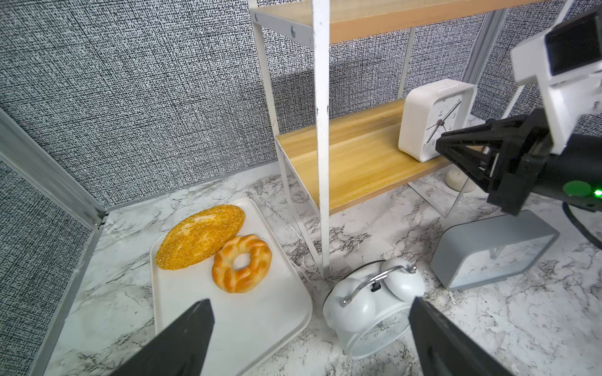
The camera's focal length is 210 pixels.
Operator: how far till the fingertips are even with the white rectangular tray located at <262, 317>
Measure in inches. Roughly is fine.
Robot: 6 in
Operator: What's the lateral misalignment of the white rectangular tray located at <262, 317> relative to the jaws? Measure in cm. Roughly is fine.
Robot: Left: 7 cm
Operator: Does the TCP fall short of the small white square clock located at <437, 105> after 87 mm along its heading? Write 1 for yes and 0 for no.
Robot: 1
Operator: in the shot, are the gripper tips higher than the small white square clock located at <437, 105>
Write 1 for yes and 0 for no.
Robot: 0
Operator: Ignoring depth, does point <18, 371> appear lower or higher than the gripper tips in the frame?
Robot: Lower
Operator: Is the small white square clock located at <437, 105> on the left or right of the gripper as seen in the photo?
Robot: Right
